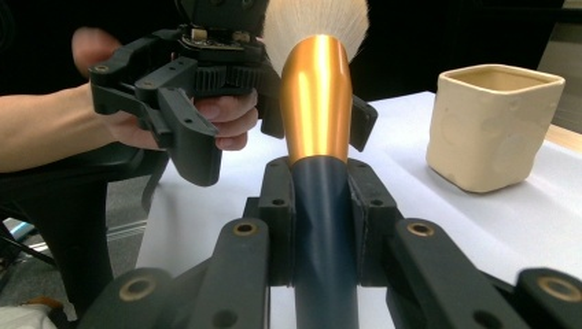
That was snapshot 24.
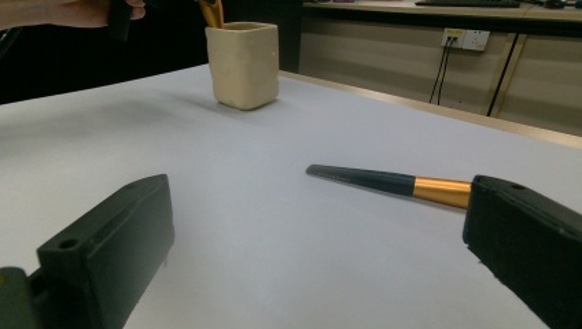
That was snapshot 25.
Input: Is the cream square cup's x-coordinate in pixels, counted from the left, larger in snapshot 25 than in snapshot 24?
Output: no
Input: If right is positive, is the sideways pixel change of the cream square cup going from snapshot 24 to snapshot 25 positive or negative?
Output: negative
